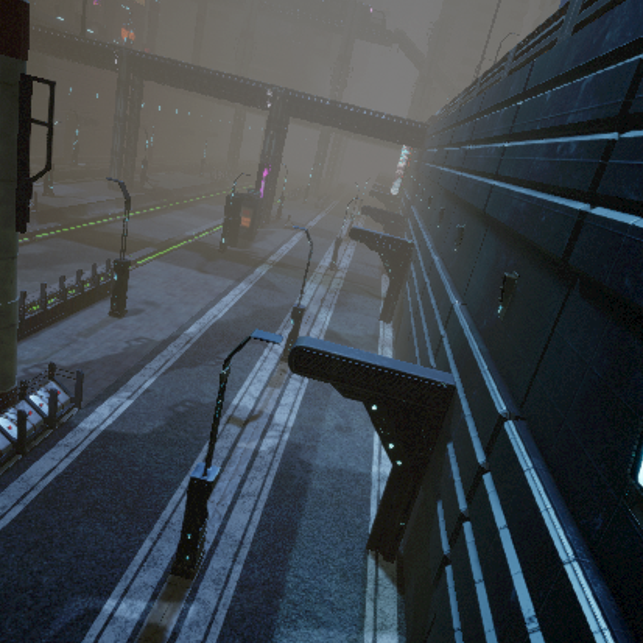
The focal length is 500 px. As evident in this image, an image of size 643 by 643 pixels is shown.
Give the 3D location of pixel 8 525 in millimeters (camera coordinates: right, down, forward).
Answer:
(-6613, 4314, 10840)

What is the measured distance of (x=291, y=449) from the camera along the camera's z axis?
1556 centimetres

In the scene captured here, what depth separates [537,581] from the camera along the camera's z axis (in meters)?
5.21

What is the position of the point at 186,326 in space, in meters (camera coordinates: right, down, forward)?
(-5.97, 0.19, 22.30)

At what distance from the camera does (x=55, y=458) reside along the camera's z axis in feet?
42.6

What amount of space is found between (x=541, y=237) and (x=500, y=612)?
17.4 ft

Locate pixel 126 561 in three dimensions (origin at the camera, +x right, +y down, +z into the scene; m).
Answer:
(-4.06, 5.01, 10.65)

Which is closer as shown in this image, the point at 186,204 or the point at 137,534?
the point at 137,534

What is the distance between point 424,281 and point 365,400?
973cm

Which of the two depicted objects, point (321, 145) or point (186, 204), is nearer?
point (186, 204)

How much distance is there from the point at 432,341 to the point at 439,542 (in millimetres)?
6749

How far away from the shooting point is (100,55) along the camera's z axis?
42.7 meters

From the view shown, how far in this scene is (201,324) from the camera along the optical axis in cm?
2284

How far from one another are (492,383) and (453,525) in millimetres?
2481

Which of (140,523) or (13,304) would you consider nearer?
(140,523)

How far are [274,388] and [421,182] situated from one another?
23414mm

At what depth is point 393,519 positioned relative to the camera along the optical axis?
39.3ft

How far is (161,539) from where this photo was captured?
11347 millimetres

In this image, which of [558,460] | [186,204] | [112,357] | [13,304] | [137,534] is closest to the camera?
[558,460]

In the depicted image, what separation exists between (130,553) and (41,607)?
1834 millimetres

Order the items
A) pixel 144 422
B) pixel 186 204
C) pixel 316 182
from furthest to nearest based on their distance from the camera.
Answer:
1. pixel 316 182
2. pixel 186 204
3. pixel 144 422

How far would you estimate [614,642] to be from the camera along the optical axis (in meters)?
3.97

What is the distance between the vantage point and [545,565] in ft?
16.8
